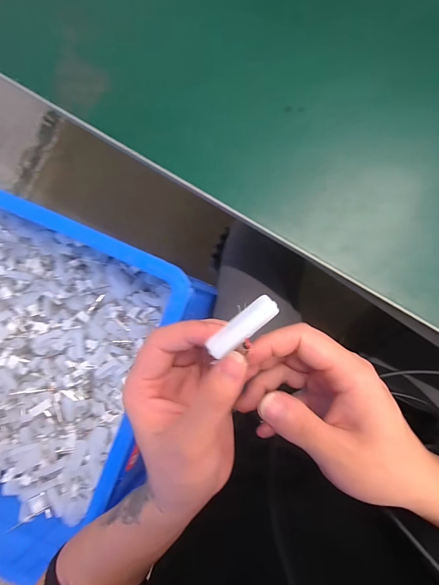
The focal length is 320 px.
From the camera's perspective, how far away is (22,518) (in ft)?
1.354

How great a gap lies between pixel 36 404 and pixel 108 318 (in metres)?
0.172

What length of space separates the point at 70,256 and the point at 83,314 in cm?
9.6

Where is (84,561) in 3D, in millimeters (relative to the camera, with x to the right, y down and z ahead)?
(-108, 215, 237)

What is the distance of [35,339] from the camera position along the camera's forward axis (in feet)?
1.692

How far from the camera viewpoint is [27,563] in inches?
14.25

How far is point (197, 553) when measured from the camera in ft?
0.901

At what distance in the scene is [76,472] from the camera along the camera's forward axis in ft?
1.501

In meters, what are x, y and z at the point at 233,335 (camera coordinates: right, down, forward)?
(0.007, 0.024, 0.164)

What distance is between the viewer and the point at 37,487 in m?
0.450

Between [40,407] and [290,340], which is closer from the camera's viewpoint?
[290,340]

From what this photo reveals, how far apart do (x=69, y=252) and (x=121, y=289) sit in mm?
101

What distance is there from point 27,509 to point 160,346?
431 mm

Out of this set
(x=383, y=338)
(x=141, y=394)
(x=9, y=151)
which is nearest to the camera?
(x=141, y=394)

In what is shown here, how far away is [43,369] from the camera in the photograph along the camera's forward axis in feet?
1.738

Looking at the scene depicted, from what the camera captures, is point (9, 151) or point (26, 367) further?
point (9, 151)

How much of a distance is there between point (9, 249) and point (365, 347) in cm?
60.8

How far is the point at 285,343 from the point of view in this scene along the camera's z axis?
0.617ft

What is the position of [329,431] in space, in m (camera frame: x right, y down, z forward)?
(0.062, 0.078, 0.166)

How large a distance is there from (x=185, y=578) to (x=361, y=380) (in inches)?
10.00

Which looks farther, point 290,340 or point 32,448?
point 32,448

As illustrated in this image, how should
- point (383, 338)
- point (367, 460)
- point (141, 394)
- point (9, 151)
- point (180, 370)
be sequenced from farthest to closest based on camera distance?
point (9, 151) > point (383, 338) > point (180, 370) > point (141, 394) > point (367, 460)

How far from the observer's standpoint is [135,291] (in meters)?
0.538
